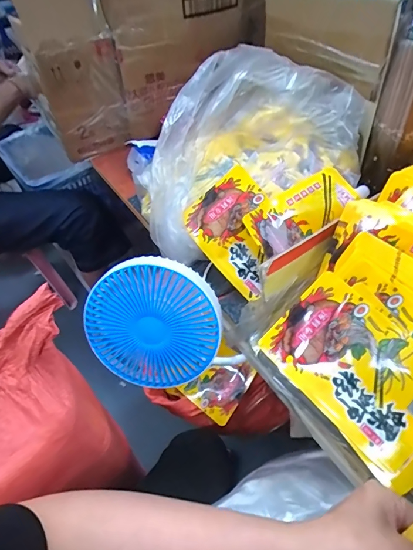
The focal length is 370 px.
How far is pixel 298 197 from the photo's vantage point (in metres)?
0.519

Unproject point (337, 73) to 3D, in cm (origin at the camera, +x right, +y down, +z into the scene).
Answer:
(20.0, -30.9, 56.2)

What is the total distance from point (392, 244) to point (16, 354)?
16.58 inches

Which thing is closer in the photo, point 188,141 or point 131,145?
point 188,141

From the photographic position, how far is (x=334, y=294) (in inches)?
15.75

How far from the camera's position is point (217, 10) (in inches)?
27.89

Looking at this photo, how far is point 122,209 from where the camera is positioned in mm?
1237

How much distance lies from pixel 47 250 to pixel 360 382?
4.589 feet

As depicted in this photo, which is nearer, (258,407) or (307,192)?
(307,192)

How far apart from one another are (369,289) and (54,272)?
1200 millimetres

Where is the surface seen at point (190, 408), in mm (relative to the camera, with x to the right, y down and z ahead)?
(-29, 238, 657)

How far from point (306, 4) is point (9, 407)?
0.715m

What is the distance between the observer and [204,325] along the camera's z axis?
0.434m

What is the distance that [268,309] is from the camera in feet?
1.514

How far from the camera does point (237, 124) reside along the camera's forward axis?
554 mm

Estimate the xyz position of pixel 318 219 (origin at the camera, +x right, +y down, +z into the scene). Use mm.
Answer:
(158, -79, 521)

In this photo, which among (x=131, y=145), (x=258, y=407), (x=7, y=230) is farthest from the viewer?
(x=7, y=230)

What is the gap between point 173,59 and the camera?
2.434ft

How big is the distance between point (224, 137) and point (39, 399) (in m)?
0.449

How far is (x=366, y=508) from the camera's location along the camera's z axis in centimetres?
28.1

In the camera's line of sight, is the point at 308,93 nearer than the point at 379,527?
No

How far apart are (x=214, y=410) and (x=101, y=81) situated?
66.9cm

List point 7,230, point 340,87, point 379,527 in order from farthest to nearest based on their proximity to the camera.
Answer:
point 7,230 → point 340,87 → point 379,527
